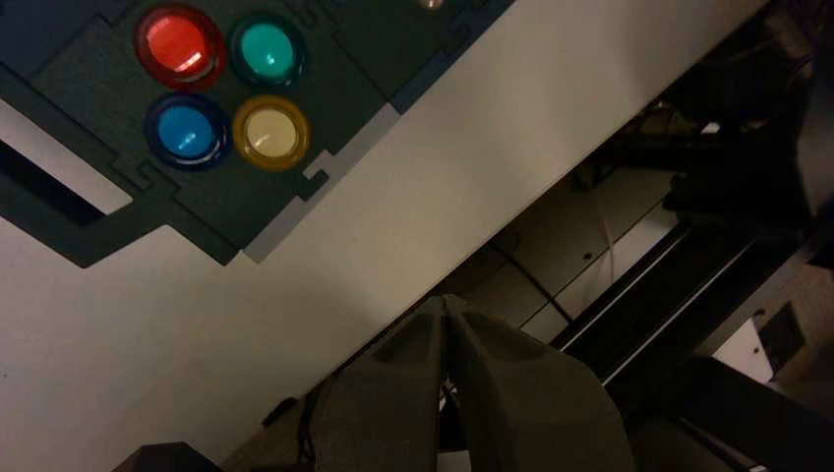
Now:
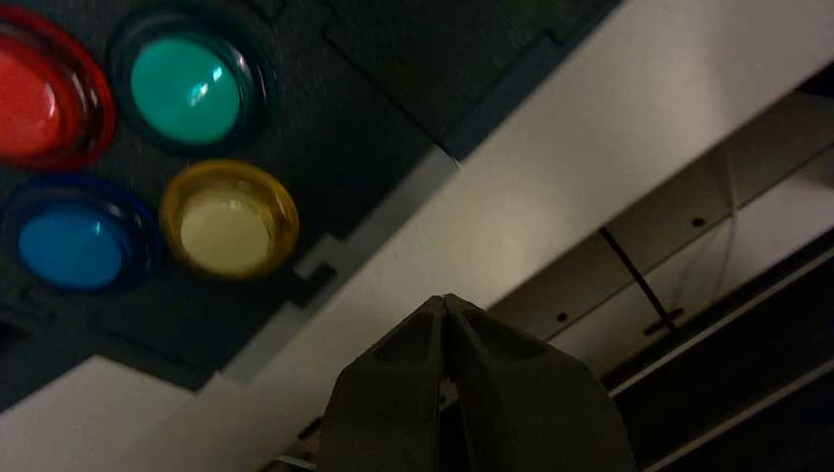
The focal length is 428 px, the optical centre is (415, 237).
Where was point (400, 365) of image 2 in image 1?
on the gripper
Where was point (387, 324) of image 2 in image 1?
[346, 299]
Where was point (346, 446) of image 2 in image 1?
on the gripper
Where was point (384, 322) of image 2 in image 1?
[342, 297]
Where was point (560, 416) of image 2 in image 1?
on the gripper
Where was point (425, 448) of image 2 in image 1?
on the gripper
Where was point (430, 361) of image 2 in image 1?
on the gripper
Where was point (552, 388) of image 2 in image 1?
on the gripper
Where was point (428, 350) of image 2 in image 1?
on the gripper
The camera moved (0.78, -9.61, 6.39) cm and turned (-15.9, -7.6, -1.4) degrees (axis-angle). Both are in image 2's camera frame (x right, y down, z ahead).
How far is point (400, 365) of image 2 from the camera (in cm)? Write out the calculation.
Same point in image 1: it moves with the camera, so can't triangulate
Depth ~ 8.7 cm
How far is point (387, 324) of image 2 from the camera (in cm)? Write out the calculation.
Same point in image 1: (346, 299)
Lens distortion: small
Corrected for the turn = (346, 299) rotated by (15.9, 7.6, 1.4) degrees = (404, 178)
Parallax in y = 178 - 324 = -146 px
Pixels from centre = 178 - 237 = -59 px
Depth = (focal length * move down - pixels from centre * move ahead) / parallax = (428 * (-9.61) - (-59) * 6.39) / (-146) = (-4113.08 - (-377.01)) / (-146) = -3736.07 / (-146) = 25.6 cm
